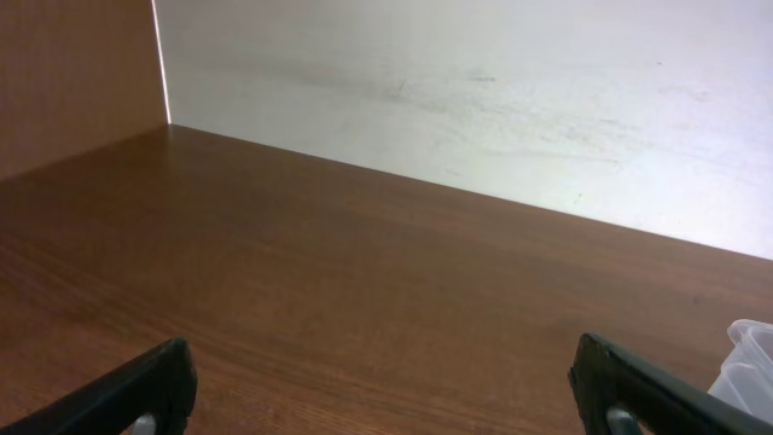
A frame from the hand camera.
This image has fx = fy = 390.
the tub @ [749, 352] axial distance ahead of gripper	10.8cm
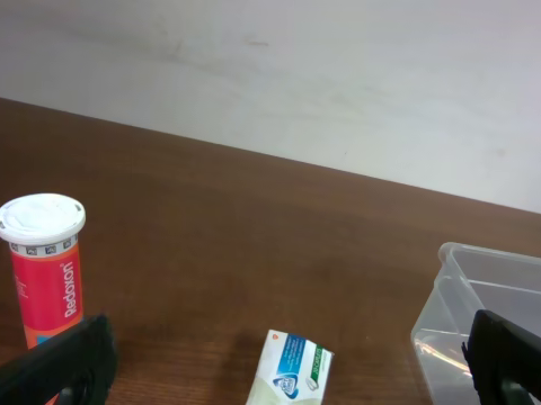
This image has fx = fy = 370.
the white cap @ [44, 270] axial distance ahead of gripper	6.2cm
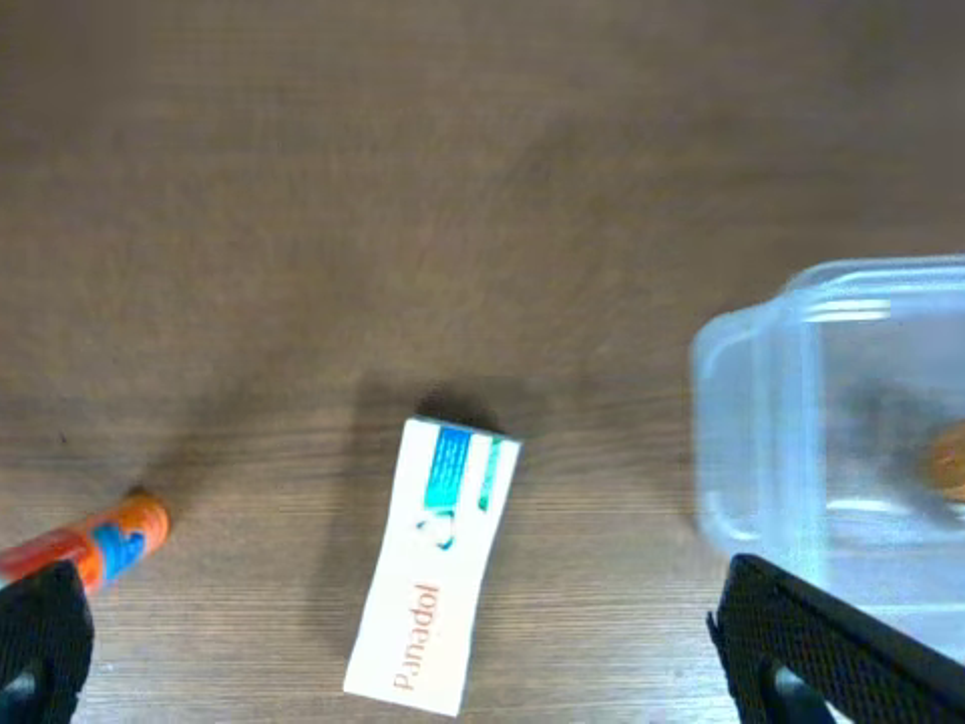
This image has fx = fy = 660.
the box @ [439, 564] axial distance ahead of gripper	13.9cm
